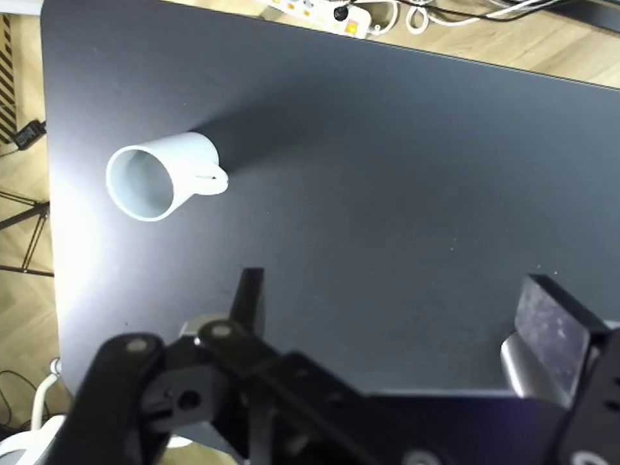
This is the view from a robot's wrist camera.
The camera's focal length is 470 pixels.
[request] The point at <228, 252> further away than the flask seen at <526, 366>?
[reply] yes
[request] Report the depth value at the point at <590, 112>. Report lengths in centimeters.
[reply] ~49.2cm
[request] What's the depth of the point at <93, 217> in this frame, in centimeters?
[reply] ~69.7cm
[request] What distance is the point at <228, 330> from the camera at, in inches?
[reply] ~4.5in
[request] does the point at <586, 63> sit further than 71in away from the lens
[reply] no
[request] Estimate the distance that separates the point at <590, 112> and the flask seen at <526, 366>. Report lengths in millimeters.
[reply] ~286mm
